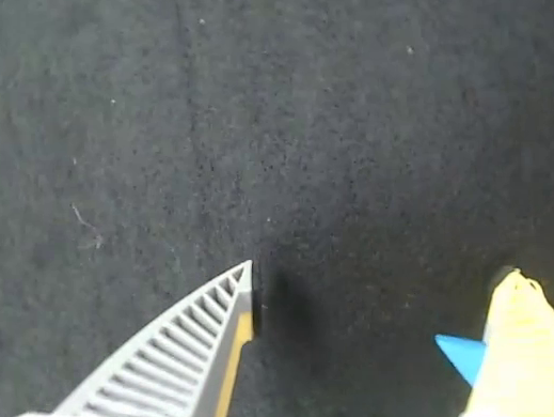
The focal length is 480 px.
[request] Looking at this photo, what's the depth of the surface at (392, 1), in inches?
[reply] 4.5
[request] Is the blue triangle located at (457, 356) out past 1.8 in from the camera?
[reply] yes
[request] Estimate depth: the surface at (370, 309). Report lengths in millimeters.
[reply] 116
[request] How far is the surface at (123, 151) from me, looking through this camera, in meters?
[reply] 0.128
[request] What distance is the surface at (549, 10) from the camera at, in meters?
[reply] 0.108
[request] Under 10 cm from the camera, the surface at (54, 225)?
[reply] no
